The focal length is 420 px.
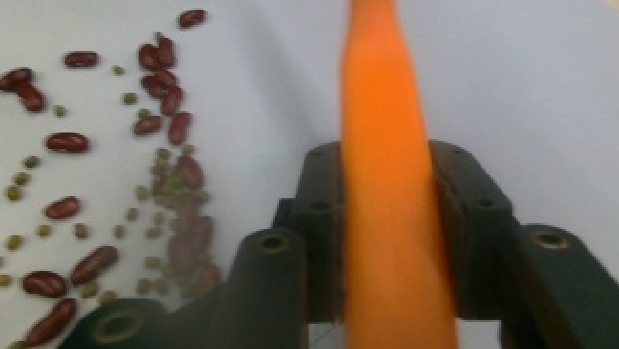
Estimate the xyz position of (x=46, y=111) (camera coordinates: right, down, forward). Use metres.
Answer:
(-0.111, -0.027, 0.185)

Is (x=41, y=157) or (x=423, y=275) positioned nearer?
(x=423, y=275)

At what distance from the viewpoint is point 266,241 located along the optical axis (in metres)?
0.073

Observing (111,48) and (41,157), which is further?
(111,48)

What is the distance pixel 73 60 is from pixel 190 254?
114mm

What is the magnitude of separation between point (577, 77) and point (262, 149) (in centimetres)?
17.8

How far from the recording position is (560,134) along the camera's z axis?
0.194 meters

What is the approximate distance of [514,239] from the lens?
0.068 metres

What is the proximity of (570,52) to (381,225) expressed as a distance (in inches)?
8.46

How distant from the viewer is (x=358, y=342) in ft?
0.246

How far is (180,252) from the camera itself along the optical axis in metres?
0.156

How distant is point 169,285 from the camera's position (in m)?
0.150

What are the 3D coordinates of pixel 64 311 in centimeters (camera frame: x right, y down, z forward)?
(-7.8, 4.4, 14.2)

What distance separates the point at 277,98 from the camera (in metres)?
0.196

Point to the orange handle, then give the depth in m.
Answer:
(383, 161), 0.085 m

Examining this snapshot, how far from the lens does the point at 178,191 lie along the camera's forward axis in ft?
0.553

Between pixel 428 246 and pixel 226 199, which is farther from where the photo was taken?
pixel 226 199

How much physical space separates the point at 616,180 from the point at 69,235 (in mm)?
231
